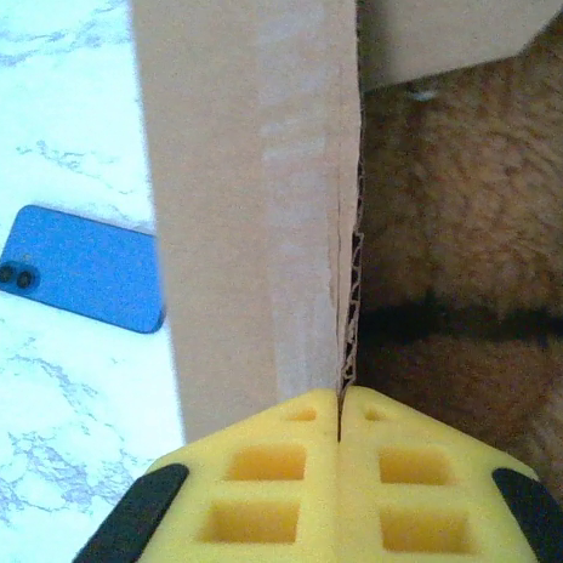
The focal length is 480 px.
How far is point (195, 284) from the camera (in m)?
0.12
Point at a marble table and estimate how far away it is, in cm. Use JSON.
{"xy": [21, 407], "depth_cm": 35.3}
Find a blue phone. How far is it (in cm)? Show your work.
Pixel: (81, 269)
Endpoints: (74, 312), (101, 223)
Size in the image = sqrt((101 - 74)**2 + (312 - 223)**2) = 93 px
True size ~ 7.0 cm
Distance from the camera = focal length * true size / size in the image = 480 * 7.0 / 93 = 36.1 cm
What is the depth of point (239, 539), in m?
0.06
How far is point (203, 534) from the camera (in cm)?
5.5
